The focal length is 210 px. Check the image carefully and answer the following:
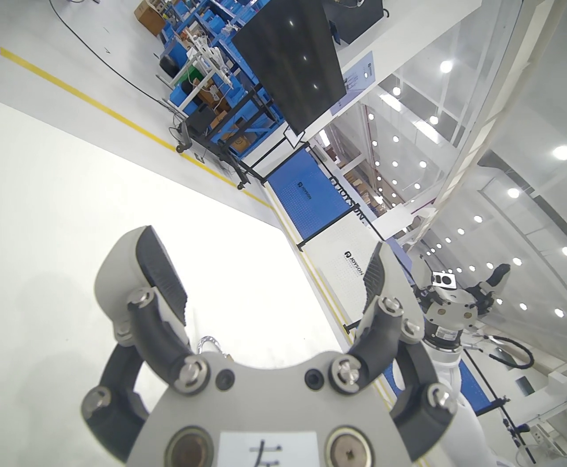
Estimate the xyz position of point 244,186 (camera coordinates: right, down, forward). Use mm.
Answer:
(-462, -710, 3195)

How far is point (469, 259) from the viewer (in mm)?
5361

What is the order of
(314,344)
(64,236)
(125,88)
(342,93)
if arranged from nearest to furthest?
(64,236) → (314,344) → (125,88) → (342,93)

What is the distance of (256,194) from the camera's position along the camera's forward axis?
3439 millimetres

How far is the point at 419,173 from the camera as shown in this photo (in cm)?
523.9

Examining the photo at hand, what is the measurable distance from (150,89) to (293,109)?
1754 mm

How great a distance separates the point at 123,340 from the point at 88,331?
171mm

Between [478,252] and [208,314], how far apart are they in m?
6.96

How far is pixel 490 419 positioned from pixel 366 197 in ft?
17.06

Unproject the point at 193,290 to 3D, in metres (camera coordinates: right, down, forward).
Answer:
(-0.124, 0.086, 0.320)

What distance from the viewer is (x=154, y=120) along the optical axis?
2.12 m

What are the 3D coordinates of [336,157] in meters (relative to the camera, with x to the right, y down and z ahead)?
(1.813, -2.263, 6.209)

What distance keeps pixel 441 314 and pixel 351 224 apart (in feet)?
9.78

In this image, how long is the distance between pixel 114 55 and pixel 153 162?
1703mm

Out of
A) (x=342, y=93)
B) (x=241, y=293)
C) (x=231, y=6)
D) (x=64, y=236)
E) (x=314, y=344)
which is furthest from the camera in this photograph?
(x=231, y=6)

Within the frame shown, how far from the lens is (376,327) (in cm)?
7.5

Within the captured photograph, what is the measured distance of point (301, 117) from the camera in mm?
2626

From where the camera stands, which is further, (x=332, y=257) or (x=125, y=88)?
(x=332, y=257)

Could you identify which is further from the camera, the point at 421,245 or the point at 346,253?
the point at 421,245

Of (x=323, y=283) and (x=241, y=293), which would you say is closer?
(x=241, y=293)

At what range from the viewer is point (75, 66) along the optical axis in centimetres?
151.4

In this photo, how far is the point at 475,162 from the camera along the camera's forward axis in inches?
157.29

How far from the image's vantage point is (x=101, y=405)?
0.197ft
